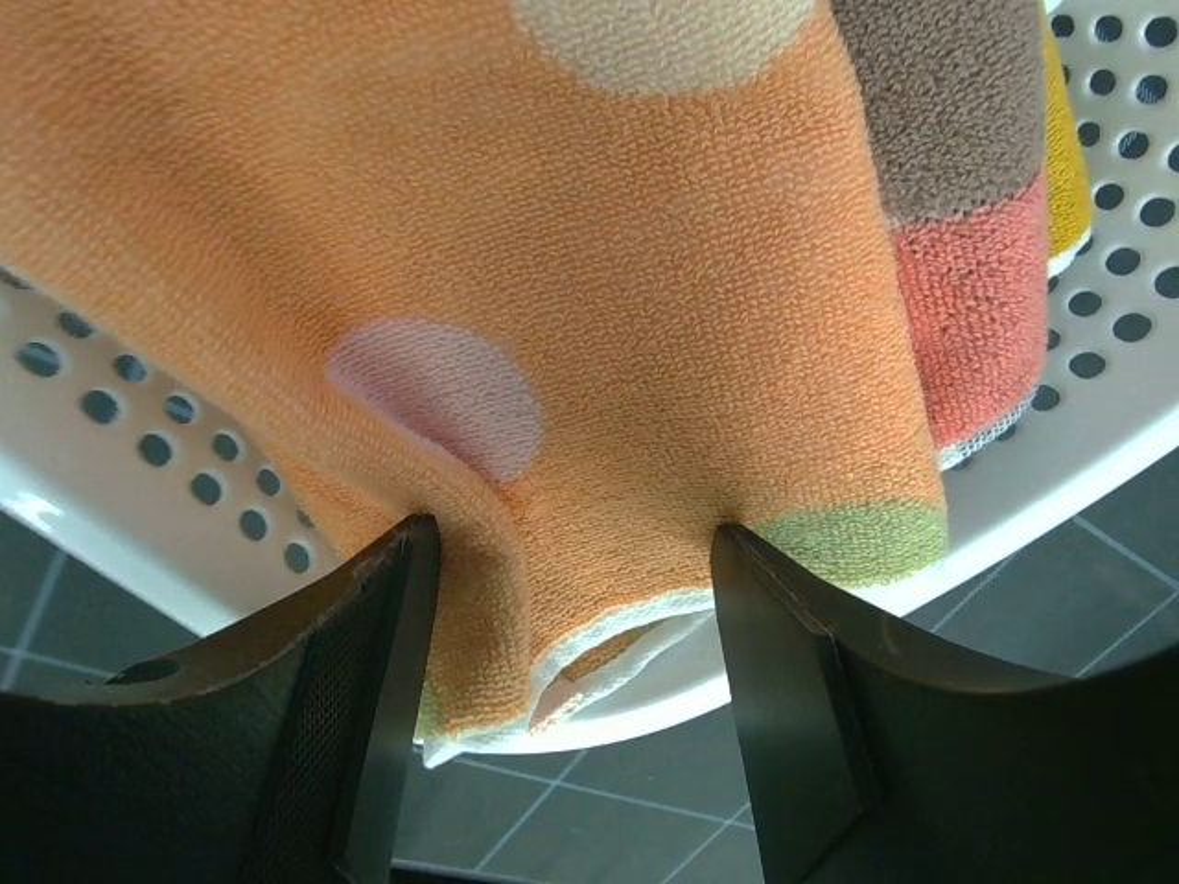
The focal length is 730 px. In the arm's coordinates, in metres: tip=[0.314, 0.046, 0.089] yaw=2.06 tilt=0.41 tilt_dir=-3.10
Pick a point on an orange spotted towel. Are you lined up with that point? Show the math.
Orange spotted towel: pixel (586, 280)
Spot straight below the gripper: (575, 534)
Error right in the image ≈ 0.001 m
Error up in the image ≈ 0.054 m
Image right, in the arm's axes = (cos(yaw), sin(yaw)) = (cos(2.06), sin(2.06)) = (-0.470, 0.883)
Image up, in the arm's axes = (-sin(yaw), cos(yaw)) = (-0.883, -0.470)
Move = error right * image right + error up * image up = 0.001 * (-0.470, 0.883) + 0.054 * (-0.883, -0.470) = (-0.048, -0.024) m
Target = tip + move = (0.314, 0.046) + (-0.048, -0.024) = (0.266, 0.022) m
Length of the move = sqrt((-0.048)^2 + (-0.024)^2) = 0.054 m
Lined up (within 0.02 m)? 0.054 >= 0.02, so no
